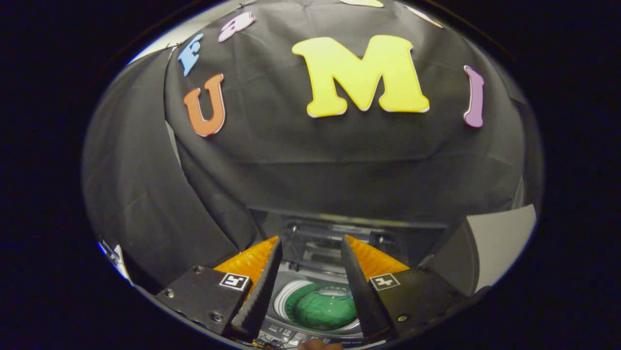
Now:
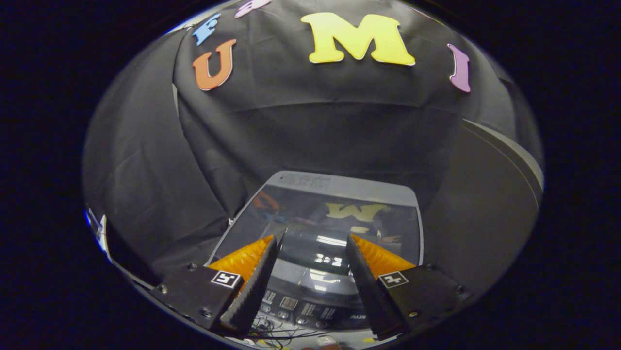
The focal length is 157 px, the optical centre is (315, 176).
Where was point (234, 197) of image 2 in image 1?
[244, 235]
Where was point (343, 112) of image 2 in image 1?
[348, 170]
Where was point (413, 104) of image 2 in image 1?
[421, 156]
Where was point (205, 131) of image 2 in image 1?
[209, 177]
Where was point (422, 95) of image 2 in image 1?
[432, 144]
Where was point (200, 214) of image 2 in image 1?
[212, 251]
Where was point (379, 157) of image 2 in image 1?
[384, 209]
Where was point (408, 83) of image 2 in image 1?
[418, 132]
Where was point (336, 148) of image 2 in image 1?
[342, 202]
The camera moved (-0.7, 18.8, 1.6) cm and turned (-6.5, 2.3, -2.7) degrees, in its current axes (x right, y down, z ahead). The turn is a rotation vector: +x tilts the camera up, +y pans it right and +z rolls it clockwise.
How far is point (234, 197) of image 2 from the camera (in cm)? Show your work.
Match in image 1: (244, 235)
Lens distortion: too large to triangulate
Estimated depth ≈ 97.6 cm
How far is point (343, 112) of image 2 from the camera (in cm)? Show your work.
Match in image 1: (348, 170)
Lens distortion: too large to triangulate
Estimated depth ≈ 51.7 cm
